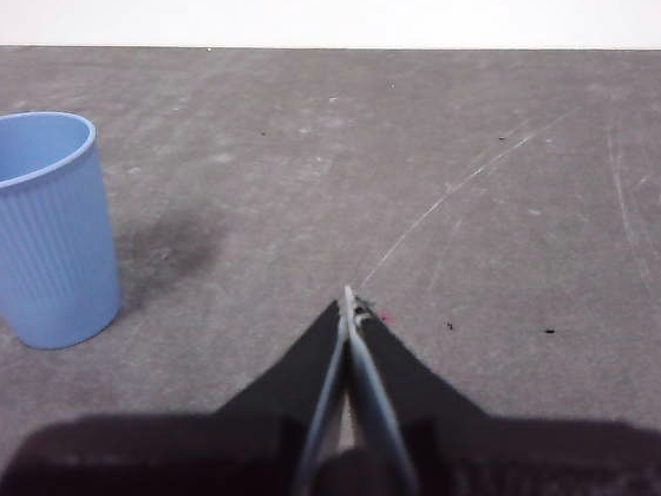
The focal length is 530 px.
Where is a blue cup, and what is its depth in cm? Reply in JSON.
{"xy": [38, 253], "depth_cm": 24.6}
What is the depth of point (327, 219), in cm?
38.3
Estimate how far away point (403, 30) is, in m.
0.70
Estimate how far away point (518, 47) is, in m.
0.70
